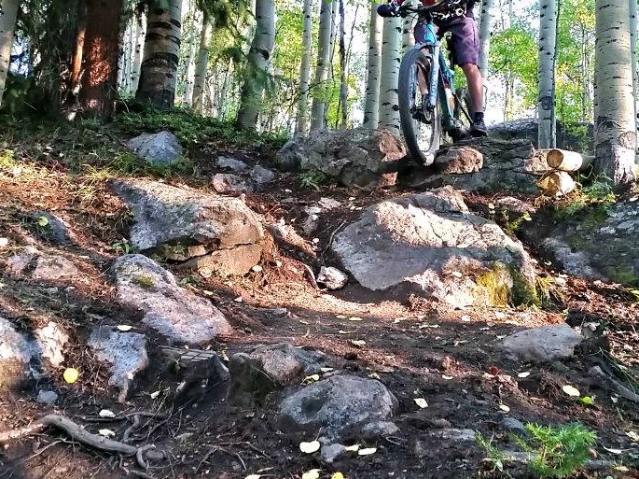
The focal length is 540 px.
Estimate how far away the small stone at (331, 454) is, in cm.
207.6
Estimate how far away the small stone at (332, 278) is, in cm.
466.0
